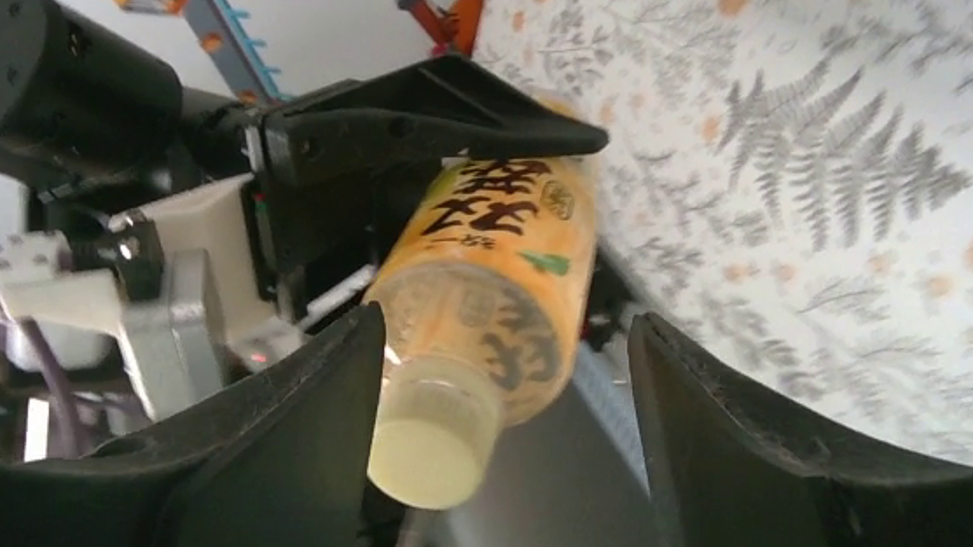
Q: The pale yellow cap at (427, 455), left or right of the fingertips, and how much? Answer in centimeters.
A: left 2
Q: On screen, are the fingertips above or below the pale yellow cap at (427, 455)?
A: above
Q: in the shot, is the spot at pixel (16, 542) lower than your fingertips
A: yes
